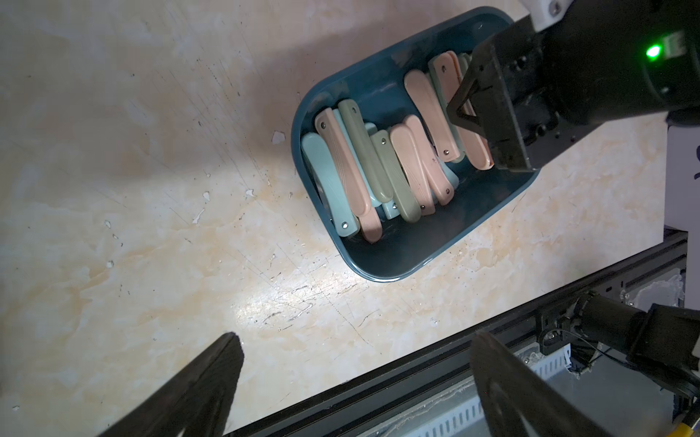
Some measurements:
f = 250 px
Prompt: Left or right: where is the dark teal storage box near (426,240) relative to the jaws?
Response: right

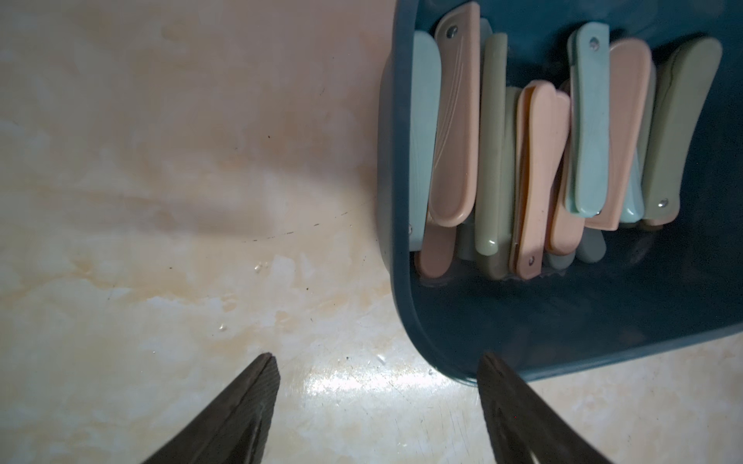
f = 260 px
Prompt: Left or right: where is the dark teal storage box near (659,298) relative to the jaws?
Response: right

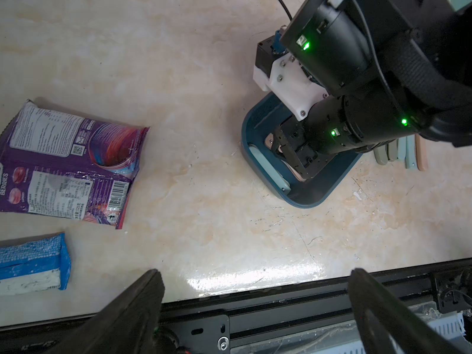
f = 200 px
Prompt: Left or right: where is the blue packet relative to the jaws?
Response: left

